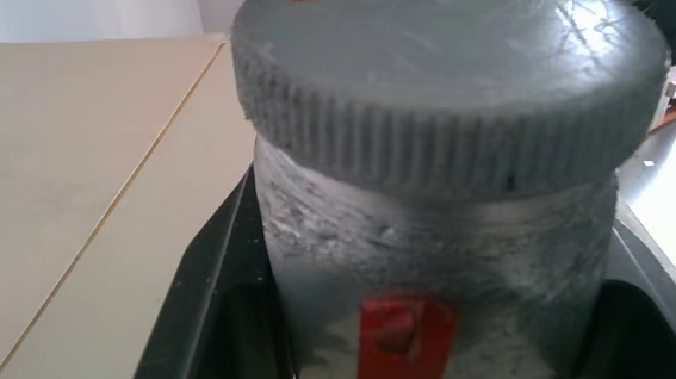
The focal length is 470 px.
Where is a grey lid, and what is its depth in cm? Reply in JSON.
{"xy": [433, 78], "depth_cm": 5.4}
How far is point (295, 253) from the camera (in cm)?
5.9
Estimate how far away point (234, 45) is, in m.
0.06
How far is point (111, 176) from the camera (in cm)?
40.8
